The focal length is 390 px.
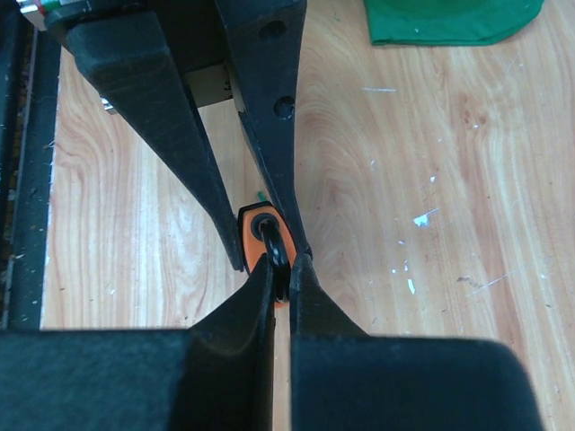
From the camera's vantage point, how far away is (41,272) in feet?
0.75

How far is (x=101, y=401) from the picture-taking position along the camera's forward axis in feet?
0.10

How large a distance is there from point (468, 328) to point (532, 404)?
0.706 ft

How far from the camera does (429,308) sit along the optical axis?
0.733ft

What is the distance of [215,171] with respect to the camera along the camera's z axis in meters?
0.14

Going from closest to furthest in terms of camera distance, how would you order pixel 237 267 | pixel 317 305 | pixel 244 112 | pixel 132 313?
pixel 317 305
pixel 244 112
pixel 237 267
pixel 132 313

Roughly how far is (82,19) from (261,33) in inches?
1.64

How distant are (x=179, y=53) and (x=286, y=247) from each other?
8.1 cm

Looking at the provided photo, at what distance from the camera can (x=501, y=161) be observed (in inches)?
9.77

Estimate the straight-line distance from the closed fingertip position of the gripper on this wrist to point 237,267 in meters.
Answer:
0.04

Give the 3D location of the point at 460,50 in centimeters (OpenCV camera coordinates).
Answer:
(12.4, -11.8, 26.9)

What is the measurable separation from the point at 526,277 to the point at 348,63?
0.18 meters

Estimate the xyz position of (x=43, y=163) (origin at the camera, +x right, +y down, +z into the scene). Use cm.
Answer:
(-15.3, -3.2, 24.7)

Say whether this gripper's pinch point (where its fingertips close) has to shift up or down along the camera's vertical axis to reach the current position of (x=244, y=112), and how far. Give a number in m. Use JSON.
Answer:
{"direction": "up", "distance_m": 0.053}

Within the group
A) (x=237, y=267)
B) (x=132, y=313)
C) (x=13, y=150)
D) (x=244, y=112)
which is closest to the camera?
(x=244, y=112)

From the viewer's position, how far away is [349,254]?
23.1cm

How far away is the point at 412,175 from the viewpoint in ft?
0.80

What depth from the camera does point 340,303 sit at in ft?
0.73

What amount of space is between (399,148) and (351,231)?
6.5 cm

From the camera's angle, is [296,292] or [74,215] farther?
[74,215]

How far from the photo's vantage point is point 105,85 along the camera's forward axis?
0.10 metres

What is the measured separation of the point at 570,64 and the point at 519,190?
0.11 metres

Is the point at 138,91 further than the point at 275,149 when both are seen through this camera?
No

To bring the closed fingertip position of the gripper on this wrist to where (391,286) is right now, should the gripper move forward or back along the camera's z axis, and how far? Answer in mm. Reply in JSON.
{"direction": "forward", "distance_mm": 77}

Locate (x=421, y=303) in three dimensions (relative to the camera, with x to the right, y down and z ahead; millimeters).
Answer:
(79, 52, 224)

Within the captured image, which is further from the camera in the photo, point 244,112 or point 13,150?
point 13,150

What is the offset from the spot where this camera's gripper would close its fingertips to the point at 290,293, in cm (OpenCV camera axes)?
(0.1, 0.2, -4.8)
